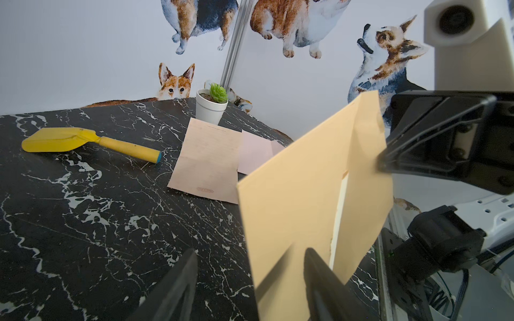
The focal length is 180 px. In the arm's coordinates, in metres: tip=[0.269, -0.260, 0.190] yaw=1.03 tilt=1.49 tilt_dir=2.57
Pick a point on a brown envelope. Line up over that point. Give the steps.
Brown envelope: pixel (293, 186)
Going straight down, the gripper lands at: (251, 258)
Gap right in the image: about 0.006 m
Gap up in the image: about 0.011 m
Image right, in the arm's axes = (cos(yaw), sin(yaw)) = (cos(1.03), sin(1.03)) = (0.515, 0.857)
Image up, in the arm's axes = (-sin(yaw), cos(yaw)) = (-0.857, 0.515)
Move = gap right * image right + gap up * image up = 0.006 * (0.515, 0.857) + 0.011 * (-0.857, 0.515) = (-0.006, 0.011) m
Goal = tip + move = (0.269, -0.260) + (-0.006, 0.011) = (0.263, -0.249) m
Length of the move = sqrt((-0.006)^2 + 0.011^2) = 0.013 m
Lined up before the move (within 0.02 m)? 0.013 < 0.02, so yes
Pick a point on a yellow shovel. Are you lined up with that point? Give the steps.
Yellow shovel: pixel (59, 138)
Going straight down, the gripper lands at: (251, 258)
Gap right in the image: about -0.280 m
Gap up in the image: about 0.211 m
Image right, in the arm's axes = (cos(yaw), sin(yaw)) = (cos(1.03), sin(1.03)) = (0.515, 0.857)
Image up, in the arm's axes = (-sin(yaw), cos(yaw)) = (-0.857, 0.515)
Move = gap right * image right + gap up * image up = -0.280 * (0.515, 0.857) + 0.211 * (-0.857, 0.515) = (-0.325, -0.131) m
Goal = tip + move = (0.269, -0.260) + (-0.325, -0.131) = (-0.056, -0.391) m
Length of the move = sqrt((-0.325)^2 + (-0.131)^2) = 0.350 m
Lined up (within 0.02 m)? 0.350 >= 0.02, so no
